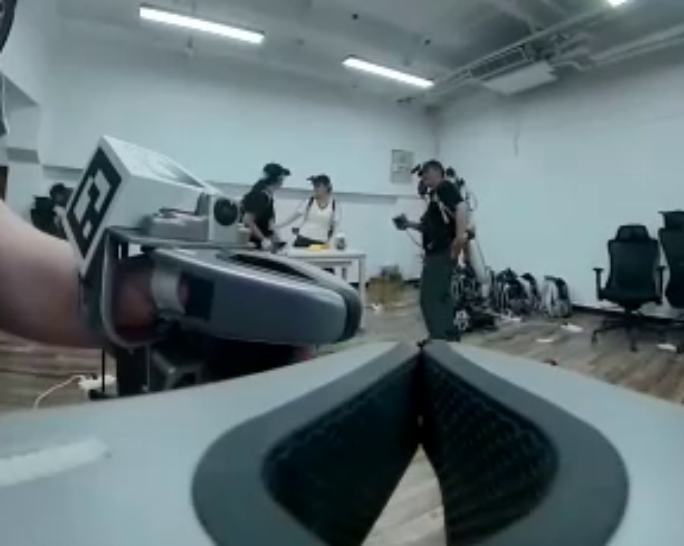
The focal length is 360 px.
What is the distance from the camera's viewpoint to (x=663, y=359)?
2.10 meters

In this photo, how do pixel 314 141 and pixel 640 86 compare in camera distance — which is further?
pixel 314 141

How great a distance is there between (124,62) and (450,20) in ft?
13.25

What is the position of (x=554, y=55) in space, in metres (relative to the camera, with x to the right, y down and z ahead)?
(2.222, -2.246, 2.880)

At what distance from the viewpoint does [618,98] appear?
2.78m

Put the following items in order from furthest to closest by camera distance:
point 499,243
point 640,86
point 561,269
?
point 499,243 > point 561,269 > point 640,86

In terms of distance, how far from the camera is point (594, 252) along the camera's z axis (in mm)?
3349

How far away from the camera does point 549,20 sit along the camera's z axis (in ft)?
9.25

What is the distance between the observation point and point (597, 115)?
10.021 feet

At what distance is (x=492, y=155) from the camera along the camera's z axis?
4.62 meters

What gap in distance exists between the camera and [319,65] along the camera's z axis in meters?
4.30

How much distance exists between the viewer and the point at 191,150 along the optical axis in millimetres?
4366

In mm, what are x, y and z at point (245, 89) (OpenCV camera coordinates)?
(-1377, -2353, 4408)

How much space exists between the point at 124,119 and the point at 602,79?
571.6cm

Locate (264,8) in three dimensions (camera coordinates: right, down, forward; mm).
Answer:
(-945, -2657, 3128)

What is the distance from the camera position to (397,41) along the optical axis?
3758 millimetres

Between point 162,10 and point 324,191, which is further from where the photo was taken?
point 324,191

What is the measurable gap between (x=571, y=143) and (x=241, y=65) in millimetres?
4391

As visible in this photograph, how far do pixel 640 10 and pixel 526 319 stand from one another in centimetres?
357.1

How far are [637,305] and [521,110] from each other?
297.3 cm

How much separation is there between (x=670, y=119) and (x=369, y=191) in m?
4.15

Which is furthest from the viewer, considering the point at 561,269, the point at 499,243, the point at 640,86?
the point at 499,243

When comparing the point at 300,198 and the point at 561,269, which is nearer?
the point at 561,269
